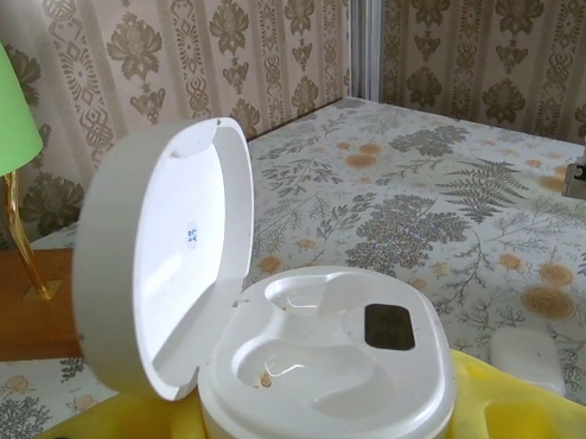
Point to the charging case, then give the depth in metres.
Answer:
(325, 385), 0.068 metres

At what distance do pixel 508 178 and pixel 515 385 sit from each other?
0.528 meters

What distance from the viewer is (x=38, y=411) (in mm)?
318

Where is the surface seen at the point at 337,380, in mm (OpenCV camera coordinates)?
(7, 24, 69)

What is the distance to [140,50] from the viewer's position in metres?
0.537

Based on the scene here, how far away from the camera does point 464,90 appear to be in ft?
2.441

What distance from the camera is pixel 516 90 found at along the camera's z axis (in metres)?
0.686

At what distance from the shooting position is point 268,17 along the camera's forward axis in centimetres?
66.1

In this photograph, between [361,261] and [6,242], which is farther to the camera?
[6,242]

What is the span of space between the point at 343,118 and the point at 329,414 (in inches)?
28.10

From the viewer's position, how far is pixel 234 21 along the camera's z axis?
2.034 feet

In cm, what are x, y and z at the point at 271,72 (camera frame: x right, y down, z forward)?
(-3.2, -22.2, 69.9)

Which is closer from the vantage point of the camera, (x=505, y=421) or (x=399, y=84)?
(x=505, y=421)

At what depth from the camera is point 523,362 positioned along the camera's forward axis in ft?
0.962

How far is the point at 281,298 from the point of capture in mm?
95

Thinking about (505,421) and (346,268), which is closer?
(505,421)

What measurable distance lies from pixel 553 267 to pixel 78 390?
1.295 feet

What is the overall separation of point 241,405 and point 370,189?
494 mm
